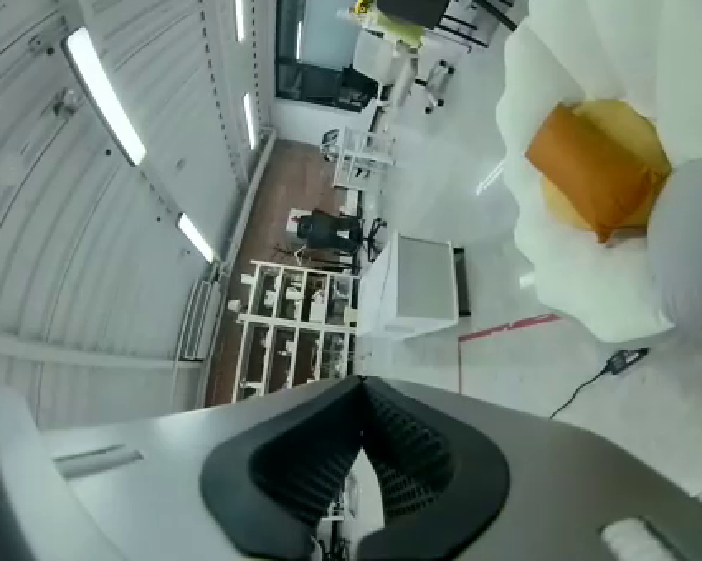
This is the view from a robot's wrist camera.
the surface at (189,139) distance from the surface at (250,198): 2.21 meters
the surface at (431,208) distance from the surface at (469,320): 1.05 meters
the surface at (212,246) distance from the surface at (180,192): 1.46 meters
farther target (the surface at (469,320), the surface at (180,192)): the surface at (180,192)
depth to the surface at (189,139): 2.79 meters
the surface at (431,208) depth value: 1.93 meters
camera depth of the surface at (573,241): 0.49 meters
